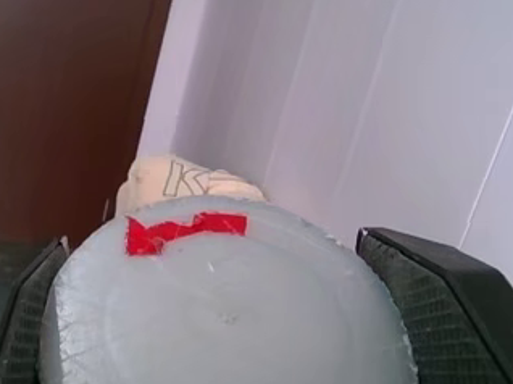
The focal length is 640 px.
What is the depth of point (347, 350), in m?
0.077
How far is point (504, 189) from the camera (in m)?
0.889
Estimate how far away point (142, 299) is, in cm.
8.0
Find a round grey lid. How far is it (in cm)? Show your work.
Pixel: (228, 375)
Opposite edges: (41, 377), (415, 377)
Size in the image = 415 - 41 = 374 px
Actual size ≈ 4.5 cm
Depth = focal length × actual size / size in the image = 640 × 4.5 / 374 = 7.7 cm
